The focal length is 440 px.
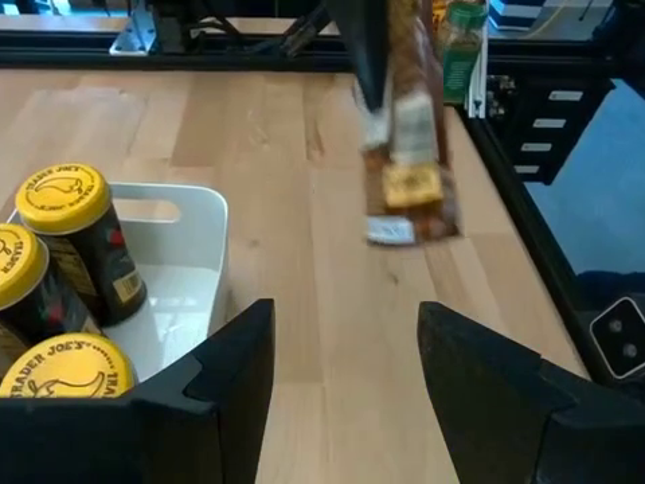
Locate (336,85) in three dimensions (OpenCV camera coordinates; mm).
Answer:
(18, -202, 566)

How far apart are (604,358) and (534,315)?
0.053 m

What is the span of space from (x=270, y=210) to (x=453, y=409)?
0.330 meters

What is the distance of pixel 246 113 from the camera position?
50.8cm

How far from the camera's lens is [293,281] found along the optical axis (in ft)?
1.142

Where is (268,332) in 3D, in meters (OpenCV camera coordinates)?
(-0.011, 0.019, 0.089)

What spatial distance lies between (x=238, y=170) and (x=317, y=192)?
0.279ft

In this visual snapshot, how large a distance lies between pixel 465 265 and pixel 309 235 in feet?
0.441

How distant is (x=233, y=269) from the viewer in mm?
352

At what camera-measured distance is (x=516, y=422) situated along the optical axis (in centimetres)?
6.6

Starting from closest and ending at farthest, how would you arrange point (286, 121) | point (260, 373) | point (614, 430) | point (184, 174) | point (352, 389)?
point (614, 430)
point (260, 373)
point (352, 389)
point (184, 174)
point (286, 121)

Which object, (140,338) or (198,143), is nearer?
(140,338)

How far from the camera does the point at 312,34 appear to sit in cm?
55.0

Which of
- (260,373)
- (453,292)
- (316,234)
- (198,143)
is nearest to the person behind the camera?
(260,373)

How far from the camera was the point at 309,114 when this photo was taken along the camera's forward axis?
1.690 ft

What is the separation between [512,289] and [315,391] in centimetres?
18.5

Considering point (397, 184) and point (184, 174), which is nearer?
point (397, 184)

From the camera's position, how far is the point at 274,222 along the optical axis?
391 millimetres

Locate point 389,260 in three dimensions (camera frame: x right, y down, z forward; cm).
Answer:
(5.6, 1.5, 37.2)

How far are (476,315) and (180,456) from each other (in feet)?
1.064

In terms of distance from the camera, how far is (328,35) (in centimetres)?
62.0

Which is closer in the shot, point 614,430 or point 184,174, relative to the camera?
point 614,430

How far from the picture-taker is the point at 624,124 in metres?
2.161
